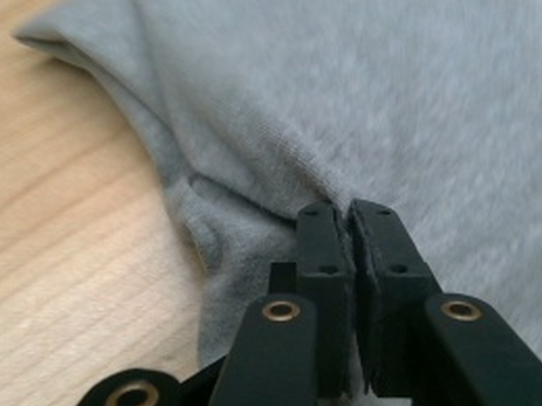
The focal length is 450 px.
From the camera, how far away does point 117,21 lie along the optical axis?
15.4 centimetres

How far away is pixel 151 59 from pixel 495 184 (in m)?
0.123

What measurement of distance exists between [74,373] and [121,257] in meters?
0.035

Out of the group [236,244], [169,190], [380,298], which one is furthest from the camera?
[169,190]

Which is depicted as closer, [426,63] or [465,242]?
[465,242]

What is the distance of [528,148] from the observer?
6.35 inches

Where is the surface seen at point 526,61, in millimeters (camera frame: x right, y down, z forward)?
(105, -58, 180)

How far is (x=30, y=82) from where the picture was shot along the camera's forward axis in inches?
6.85

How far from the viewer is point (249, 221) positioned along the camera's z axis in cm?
12.8

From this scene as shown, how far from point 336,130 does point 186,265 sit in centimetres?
6.2

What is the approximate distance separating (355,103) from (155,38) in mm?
68

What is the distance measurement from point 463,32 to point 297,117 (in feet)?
0.301

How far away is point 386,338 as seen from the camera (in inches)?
3.01

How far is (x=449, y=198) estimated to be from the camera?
14.3cm

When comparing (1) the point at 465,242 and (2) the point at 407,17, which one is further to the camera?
(2) the point at 407,17

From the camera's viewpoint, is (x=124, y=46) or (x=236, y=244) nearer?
(x=236, y=244)

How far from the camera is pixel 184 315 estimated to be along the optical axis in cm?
12.8

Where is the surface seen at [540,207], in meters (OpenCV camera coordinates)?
(0.091, 0.001, 0.147)

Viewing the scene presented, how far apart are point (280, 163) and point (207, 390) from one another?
2.82 inches

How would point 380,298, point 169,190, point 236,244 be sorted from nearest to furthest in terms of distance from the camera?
point 380,298 → point 236,244 → point 169,190

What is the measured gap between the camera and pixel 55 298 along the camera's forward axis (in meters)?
0.134

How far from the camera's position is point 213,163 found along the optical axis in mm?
133

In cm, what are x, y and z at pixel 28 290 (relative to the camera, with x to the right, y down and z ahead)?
(-7.1, 2.6, 13.5)
